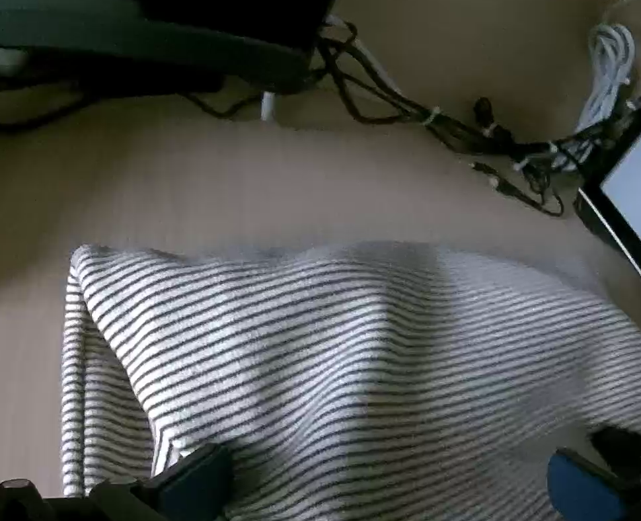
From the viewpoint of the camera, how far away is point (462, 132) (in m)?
0.482

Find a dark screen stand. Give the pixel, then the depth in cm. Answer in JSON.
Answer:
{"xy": [90, 35], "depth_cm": 19.6}

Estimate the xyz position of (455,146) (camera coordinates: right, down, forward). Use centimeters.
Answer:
(12.6, -11.2, 46.4)

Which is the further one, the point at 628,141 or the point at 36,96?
the point at 628,141

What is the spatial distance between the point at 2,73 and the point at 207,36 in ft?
0.722

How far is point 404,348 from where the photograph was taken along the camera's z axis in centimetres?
18.2

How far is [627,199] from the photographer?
0.437 meters

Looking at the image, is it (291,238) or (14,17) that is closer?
(14,17)

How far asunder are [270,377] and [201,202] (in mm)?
149

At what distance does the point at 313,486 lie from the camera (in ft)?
0.469

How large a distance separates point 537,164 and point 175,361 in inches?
17.72

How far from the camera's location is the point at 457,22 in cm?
41.9

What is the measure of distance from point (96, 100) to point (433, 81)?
0.305m

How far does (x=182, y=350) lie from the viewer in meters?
0.163

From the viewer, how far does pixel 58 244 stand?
0.749ft

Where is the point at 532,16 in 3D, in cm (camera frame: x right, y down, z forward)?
(19.2, -24.3, 41.6)

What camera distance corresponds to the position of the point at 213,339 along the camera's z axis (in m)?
0.166

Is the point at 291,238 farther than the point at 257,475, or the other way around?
the point at 291,238
